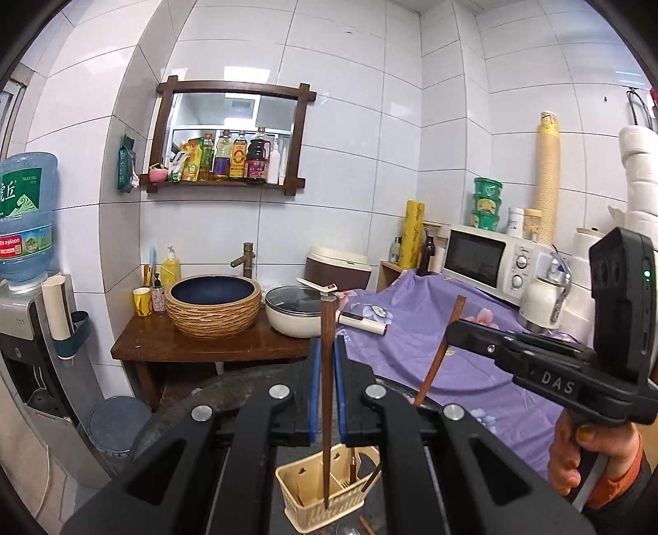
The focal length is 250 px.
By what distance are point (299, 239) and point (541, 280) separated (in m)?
1.077

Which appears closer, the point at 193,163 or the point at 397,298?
the point at 193,163

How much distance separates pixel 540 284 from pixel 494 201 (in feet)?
1.579

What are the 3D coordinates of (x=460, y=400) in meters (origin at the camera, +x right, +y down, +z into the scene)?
(0.446, 0.411, 0.692)

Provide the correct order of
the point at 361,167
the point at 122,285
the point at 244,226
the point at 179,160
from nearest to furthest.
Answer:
the point at 122,285
the point at 179,160
the point at 244,226
the point at 361,167

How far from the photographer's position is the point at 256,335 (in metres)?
0.893

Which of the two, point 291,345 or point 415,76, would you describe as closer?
point 291,345

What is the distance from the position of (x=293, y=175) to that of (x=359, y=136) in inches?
17.40

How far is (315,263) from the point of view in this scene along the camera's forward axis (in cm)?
109.7

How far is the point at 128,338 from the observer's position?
69.6cm

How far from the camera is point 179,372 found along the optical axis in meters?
0.926

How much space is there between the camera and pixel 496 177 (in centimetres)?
110.1

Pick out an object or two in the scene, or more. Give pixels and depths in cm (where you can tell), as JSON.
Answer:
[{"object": "glass table", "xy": [243, 385]}, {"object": "wooden counter", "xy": [206, 344], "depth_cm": 78.1}, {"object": "woven basin", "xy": [213, 307], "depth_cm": 74.8}, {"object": "white pot", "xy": [290, 315], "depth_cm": 84.4}, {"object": "cream utensil holder", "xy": [317, 508]}, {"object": "microwave", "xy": [485, 266], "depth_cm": 89.2}]

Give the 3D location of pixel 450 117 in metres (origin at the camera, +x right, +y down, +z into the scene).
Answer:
(0.677, -0.893, 1.070)

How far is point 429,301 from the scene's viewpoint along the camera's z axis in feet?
3.434

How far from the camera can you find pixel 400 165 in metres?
1.326

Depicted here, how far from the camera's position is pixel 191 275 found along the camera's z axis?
3.573 ft

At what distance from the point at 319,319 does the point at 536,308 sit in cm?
74.4
